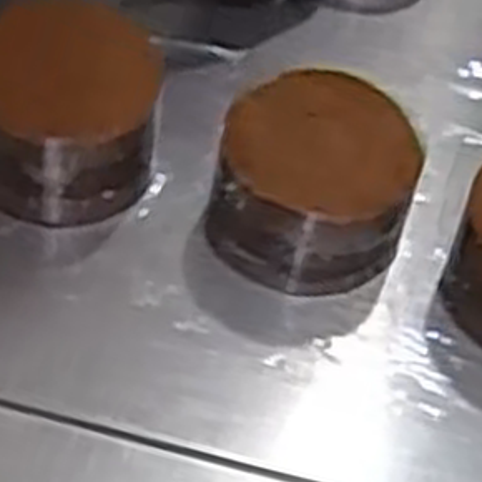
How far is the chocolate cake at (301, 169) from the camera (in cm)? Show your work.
Endpoints: (313, 68), (313, 297)
Actual size ≈ 11.7 cm
Size in the image = 297 - 68 = 229 px
Focal length ≈ 1320 px
Distance from the camera = focal length * actual size / size in the image = 1320 * 11.7 / 229 = 67.4 cm
